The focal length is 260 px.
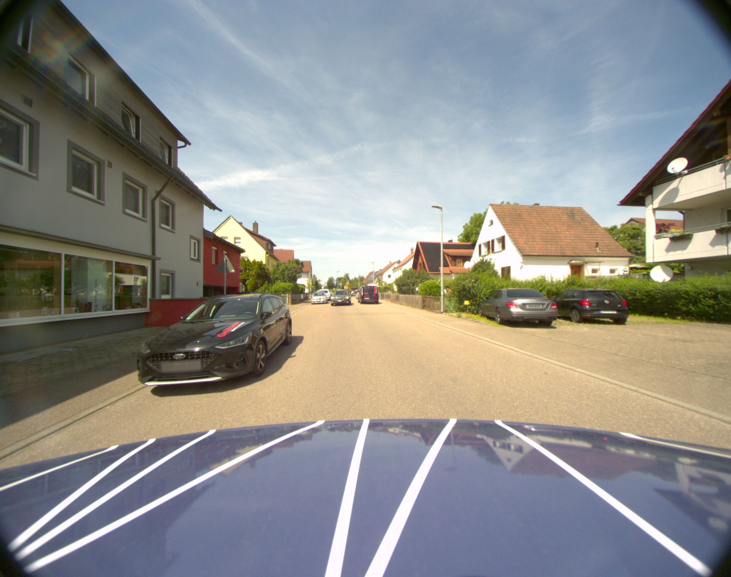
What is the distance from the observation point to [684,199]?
11787 mm

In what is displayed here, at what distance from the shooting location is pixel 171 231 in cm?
1202

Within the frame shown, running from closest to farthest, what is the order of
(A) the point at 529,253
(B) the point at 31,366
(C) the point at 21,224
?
1. (B) the point at 31,366
2. (C) the point at 21,224
3. (A) the point at 529,253

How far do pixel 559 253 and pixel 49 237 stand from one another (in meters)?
26.7

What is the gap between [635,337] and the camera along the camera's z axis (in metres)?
8.35

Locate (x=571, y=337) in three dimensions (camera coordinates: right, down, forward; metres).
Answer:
(6.60, 1.47, 8.28)

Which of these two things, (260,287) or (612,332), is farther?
(260,287)

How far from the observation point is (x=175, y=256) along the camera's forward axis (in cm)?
1223

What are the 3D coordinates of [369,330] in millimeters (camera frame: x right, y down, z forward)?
(119, 1576, 10469)

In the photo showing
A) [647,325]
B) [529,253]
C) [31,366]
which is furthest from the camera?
[529,253]

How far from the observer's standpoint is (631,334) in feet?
29.0

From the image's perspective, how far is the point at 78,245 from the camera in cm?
752

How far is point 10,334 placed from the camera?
5919mm

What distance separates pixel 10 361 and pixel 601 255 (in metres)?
30.3

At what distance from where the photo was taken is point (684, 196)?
11.8 metres

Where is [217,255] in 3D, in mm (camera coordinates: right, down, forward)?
(-9849, -2372, 16855)

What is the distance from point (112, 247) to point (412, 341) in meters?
10.5

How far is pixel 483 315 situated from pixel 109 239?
15.3 meters

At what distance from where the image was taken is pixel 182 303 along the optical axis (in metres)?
10.4

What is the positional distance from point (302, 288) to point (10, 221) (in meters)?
30.3

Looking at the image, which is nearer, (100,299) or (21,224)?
(21,224)

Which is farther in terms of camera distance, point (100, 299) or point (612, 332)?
point (612, 332)

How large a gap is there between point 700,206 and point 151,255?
2500 centimetres
